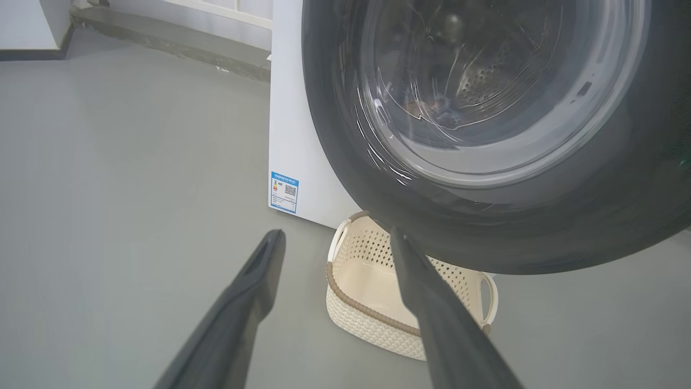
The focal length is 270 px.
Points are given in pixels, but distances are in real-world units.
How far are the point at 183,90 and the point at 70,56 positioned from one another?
52.6 centimetres

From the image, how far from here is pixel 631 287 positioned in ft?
2.345

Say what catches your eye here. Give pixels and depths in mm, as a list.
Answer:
- basket (372, 324): 410 mm

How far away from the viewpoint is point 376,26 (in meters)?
0.376

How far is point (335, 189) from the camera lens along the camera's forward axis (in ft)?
1.853

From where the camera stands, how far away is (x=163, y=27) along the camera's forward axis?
1.196m

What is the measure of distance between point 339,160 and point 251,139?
0.514 m

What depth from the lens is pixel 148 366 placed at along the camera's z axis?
1.255 feet

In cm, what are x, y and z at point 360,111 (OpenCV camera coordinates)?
(2.4, -12.5, 42.4)

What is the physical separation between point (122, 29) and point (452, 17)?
144.4 cm

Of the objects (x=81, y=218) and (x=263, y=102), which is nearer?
(x=81, y=218)

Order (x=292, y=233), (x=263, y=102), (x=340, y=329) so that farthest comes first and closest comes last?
(x=263, y=102) → (x=292, y=233) → (x=340, y=329)

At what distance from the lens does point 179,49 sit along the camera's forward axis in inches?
44.38

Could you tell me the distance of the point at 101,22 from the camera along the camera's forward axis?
3.656ft

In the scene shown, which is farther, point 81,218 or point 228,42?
point 228,42

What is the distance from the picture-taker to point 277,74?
44.9cm

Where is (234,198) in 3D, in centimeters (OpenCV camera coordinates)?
(-28.3, 2.4, 67.3)

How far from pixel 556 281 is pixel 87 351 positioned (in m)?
0.989
